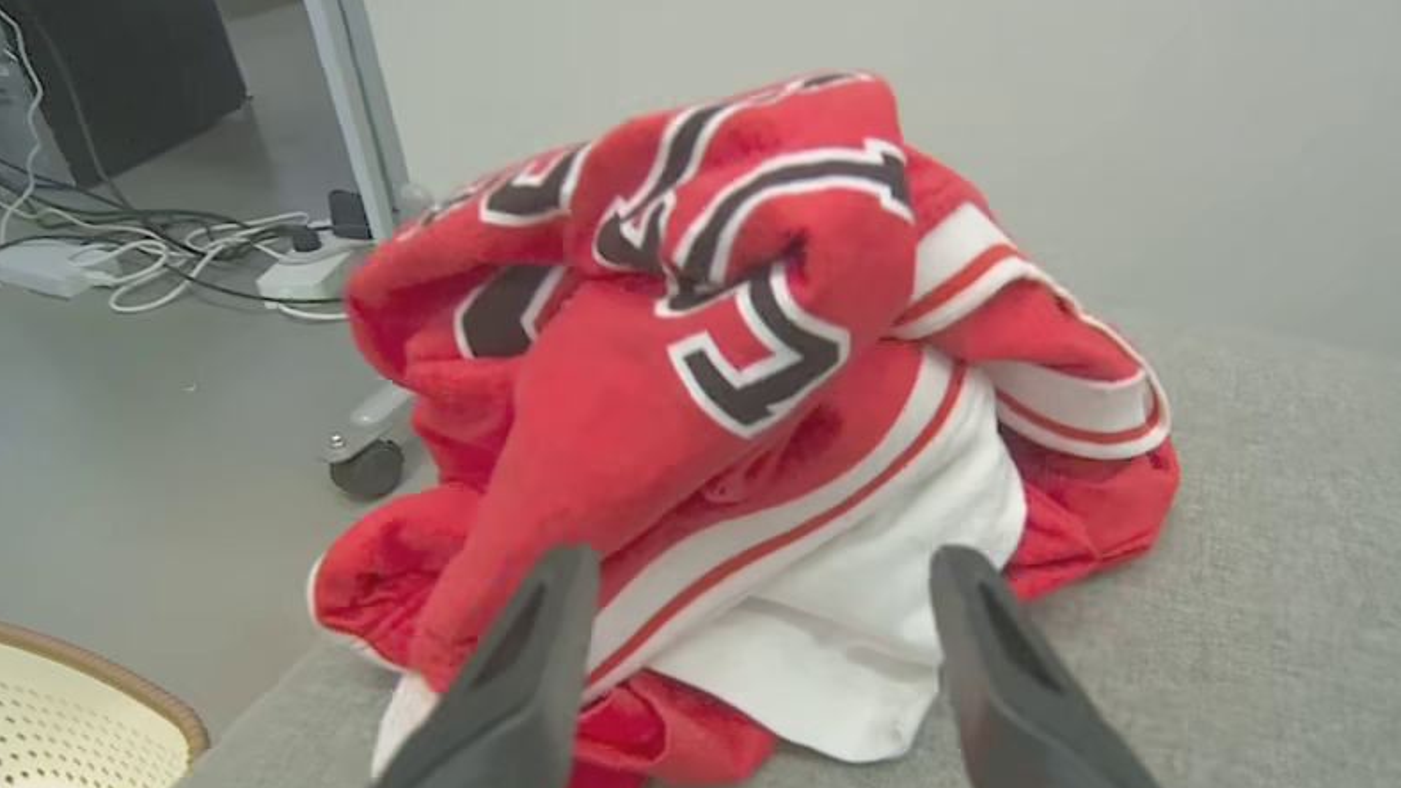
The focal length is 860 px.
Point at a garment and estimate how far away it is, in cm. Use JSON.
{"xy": [746, 361], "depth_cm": 11.6}
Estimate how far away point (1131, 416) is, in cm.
20.5
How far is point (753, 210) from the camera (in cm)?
11.3
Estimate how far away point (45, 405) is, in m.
1.16
